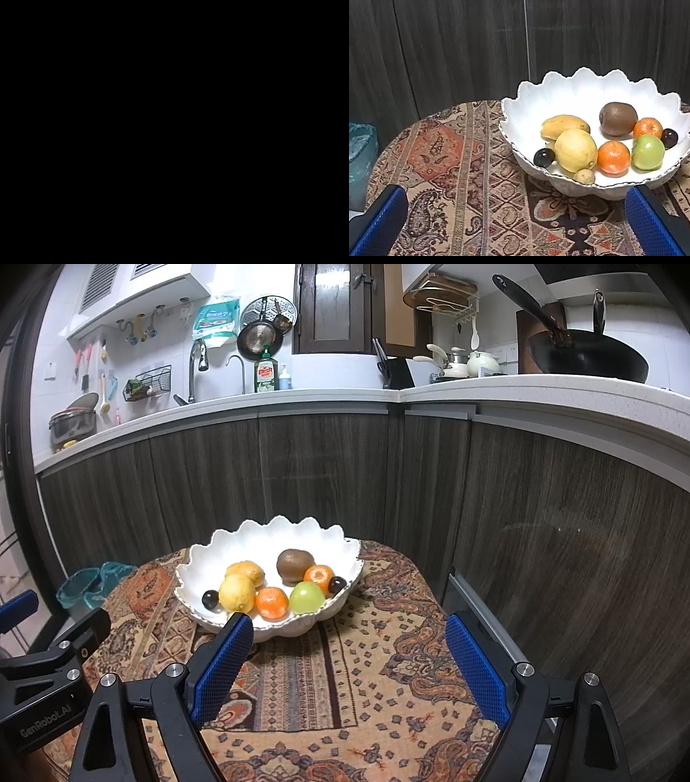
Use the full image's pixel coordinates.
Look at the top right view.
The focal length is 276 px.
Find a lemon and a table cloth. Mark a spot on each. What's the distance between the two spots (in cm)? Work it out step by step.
Lemon: pixel (576, 150), depth ~ 32.8 cm
Table cloth: pixel (475, 230), depth ~ 29.2 cm
Difference across the image ~ 14.9 cm
Depth difference = 32.8 - 29.2 = 3.6 cm
Distance = sqrt(difference across the image**2 + depth difference**2) = sqrt(14.9**2 + 3.6**2) = 15.3 cm
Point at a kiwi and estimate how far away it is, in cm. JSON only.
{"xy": [618, 118], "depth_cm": 38.8}
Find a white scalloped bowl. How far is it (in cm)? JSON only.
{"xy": [564, 91], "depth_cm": 48.7}
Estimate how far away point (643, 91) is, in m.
0.444
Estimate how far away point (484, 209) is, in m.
0.321
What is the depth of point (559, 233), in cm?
28.5
